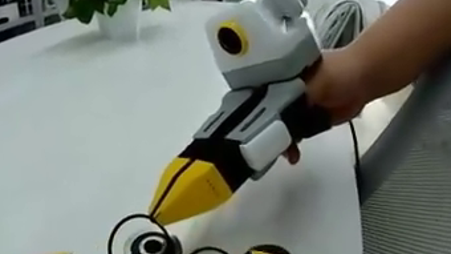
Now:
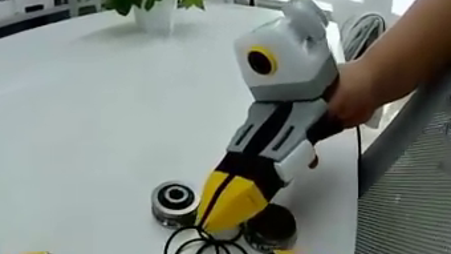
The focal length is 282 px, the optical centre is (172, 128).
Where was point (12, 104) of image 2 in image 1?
out of view
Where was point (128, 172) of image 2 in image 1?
[95, 213]
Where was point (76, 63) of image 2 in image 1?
[37, 80]
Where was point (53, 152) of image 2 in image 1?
[12, 193]
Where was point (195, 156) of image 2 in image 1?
hidden
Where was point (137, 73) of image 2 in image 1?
[101, 87]
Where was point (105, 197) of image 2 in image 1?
[72, 248]
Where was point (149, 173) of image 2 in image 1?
[119, 213]
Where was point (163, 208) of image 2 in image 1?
out of view
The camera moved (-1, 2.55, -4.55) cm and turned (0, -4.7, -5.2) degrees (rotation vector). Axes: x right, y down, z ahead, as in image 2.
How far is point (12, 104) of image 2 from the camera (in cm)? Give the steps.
In image 1: out of view, so can't triangulate
Depth by eye ~ 43.1 cm
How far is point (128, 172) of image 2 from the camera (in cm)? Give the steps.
In image 1: (95, 213)
Lens distortion: too large to triangulate
Depth by eye ~ 29.0 cm
